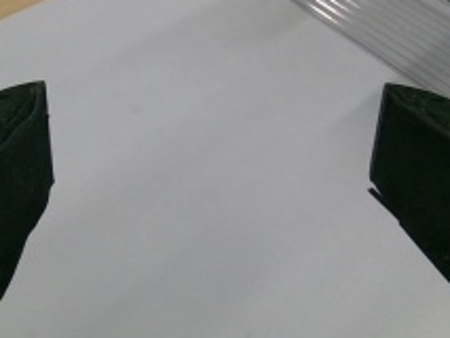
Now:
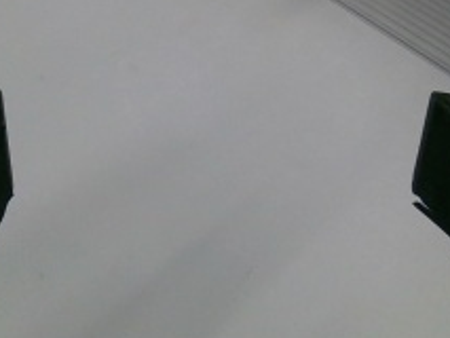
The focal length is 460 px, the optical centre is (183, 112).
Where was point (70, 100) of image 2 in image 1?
[72, 140]
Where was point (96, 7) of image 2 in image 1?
[102, 41]
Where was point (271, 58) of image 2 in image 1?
[279, 96]
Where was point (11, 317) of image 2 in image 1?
out of view
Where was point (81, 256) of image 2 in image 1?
[77, 308]
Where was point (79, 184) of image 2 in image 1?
[78, 230]
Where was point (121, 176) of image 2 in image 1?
[121, 222]
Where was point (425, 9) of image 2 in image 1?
[439, 49]
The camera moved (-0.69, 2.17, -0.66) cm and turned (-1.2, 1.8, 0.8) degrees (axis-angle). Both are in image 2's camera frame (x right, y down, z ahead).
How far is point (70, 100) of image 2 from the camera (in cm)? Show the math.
Same point in image 1: (72, 140)
Lens distortion: small
Without the rotation = (72, 140) rotated by (1.2, -1.8, -0.8) degrees = (57, 132)
Disparity in y = 132 − 100 = 32 px
Pixels from centre = 132 − 112 = 20 px
Depth = (focal length × move down − pixels from centre × move ahead) / disparity = (460 × 2.17 − 20 × (-0.66)) / 32 = (998.2 − (-13.2)) / 32 = 1011.4 / 32 = 31.6 cm
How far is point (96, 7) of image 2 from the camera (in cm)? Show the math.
Same point in image 1: (102, 41)
Lens distortion: small
Without the rotation = (102, 41) rotated by (1.2, -1.8, -0.8) degrees = (86, 32)
Disparity in y = 32 − 7 = 25 px
Pixels from centre = 32 − 112 = -80 px
Depth = (focal length × move down − pixels from centre × move ahead) / disparity = (460 × 2.17 − (-80) × (-0.66)) / 25 = (998.2 − 52.8) / 25 = 945.4 / 25 = 37.8 cm
